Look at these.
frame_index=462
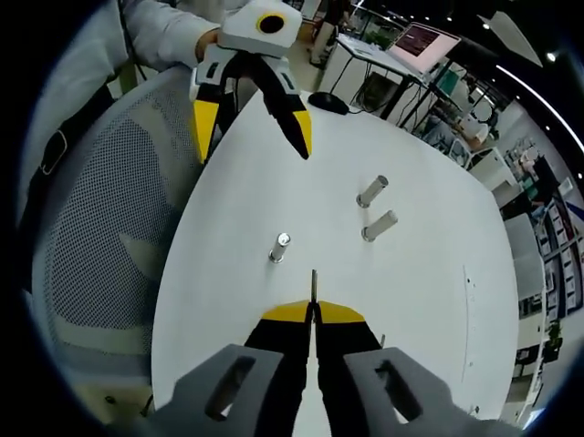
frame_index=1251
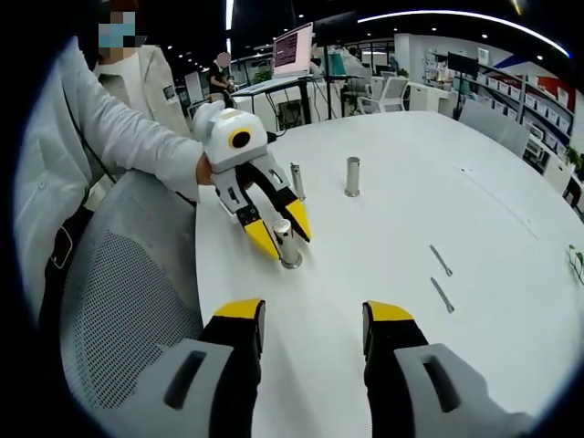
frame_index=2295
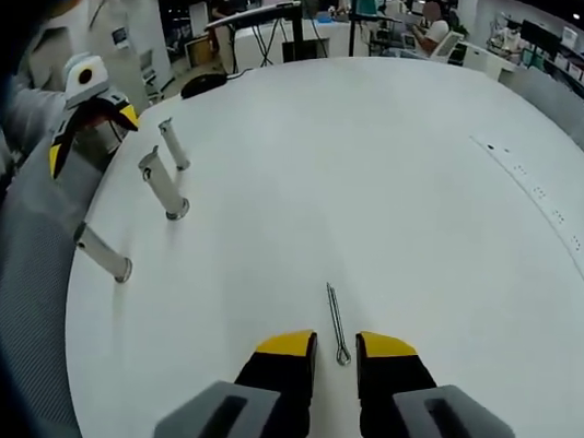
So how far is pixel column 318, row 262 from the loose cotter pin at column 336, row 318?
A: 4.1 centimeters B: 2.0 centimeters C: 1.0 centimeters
A

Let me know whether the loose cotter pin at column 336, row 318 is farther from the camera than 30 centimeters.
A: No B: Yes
A

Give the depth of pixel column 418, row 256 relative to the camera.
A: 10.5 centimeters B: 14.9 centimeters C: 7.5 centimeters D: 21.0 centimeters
B

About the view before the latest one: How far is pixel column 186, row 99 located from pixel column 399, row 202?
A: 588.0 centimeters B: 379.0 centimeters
A

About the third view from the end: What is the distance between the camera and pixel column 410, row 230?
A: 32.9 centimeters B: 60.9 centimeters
A

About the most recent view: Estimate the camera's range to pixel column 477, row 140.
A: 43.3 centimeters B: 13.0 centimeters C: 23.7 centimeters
C

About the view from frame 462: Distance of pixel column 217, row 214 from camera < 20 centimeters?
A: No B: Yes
A

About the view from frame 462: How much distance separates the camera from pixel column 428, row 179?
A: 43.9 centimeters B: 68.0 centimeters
A

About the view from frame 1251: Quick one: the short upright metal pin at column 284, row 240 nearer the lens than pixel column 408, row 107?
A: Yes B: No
A

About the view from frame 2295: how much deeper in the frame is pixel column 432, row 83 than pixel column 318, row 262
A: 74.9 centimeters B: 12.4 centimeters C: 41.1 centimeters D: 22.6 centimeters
D

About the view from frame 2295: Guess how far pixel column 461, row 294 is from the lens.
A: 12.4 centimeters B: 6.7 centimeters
A

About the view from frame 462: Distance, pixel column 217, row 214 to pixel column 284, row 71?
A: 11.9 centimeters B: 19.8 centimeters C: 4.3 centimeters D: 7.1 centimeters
B

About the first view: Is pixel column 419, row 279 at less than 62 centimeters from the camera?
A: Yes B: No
A

